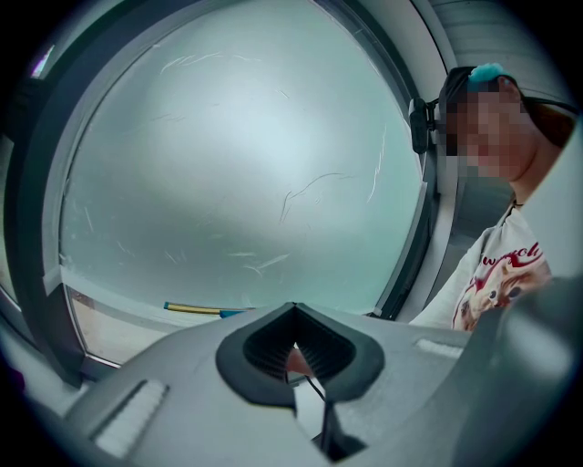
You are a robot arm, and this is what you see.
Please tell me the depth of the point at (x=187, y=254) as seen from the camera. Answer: 231 mm
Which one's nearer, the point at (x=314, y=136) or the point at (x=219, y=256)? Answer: the point at (x=219, y=256)
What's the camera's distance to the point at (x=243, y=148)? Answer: 236 mm
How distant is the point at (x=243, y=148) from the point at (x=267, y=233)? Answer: 187 mm
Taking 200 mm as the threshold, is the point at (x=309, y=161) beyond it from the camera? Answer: yes
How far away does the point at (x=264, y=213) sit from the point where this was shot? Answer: 296 mm
